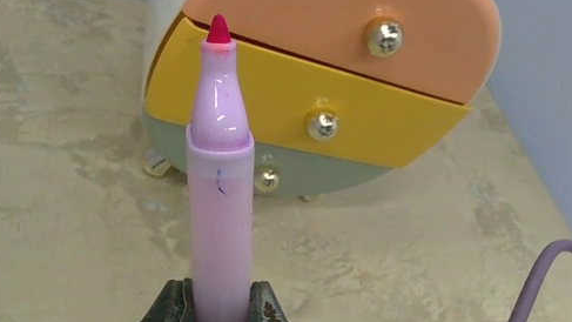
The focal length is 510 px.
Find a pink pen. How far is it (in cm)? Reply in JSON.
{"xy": [219, 138], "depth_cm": 10.3}
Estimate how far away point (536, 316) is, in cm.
56.1
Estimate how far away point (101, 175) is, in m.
0.407
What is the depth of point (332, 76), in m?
0.317
